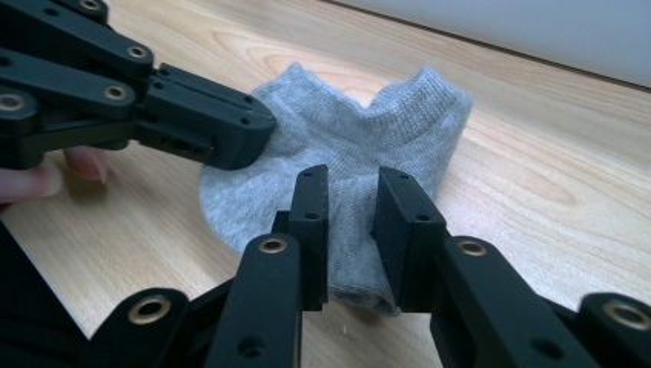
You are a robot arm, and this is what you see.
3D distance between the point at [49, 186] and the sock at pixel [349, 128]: 9 cm
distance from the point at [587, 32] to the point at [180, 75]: 16 cm
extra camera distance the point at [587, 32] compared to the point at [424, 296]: 6 cm
